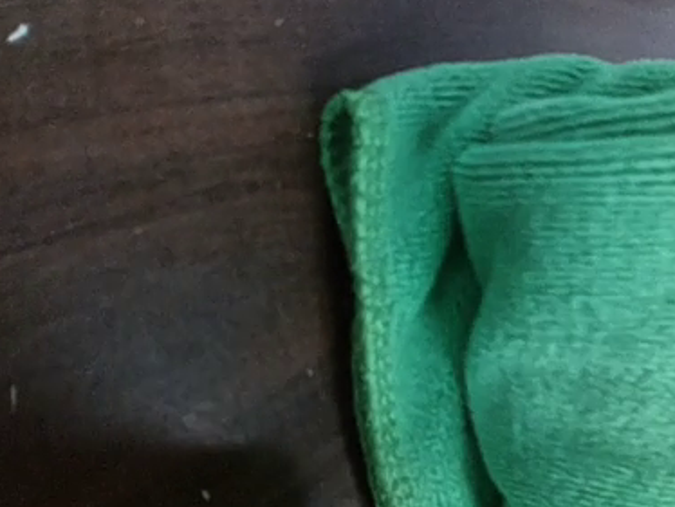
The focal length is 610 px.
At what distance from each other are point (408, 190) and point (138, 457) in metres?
0.06

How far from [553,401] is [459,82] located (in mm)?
54

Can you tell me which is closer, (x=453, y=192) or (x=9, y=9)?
(x=9, y=9)

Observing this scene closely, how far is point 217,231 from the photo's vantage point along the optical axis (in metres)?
0.09

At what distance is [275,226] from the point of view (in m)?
0.10

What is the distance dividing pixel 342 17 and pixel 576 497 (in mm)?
94

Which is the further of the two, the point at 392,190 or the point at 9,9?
the point at 392,190

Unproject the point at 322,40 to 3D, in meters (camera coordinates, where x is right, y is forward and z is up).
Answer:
(-0.003, 0.102, 0.037)

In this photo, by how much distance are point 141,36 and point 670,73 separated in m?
0.08

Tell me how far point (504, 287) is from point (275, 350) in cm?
3.8

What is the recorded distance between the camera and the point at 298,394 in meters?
0.10

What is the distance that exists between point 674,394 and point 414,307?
0.148 feet

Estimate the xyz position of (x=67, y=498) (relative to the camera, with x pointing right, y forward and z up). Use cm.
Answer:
(-3.8, 7.4, -3.3)

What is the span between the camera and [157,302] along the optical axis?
0.08 m

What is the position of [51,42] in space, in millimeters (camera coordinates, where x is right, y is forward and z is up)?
(-38, 72, 28)

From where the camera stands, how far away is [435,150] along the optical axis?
9.7 cm

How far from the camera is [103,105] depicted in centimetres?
7.7

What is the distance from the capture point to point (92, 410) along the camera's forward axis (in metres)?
0.08

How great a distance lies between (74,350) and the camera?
76 mm

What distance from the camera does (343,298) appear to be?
0.351ft
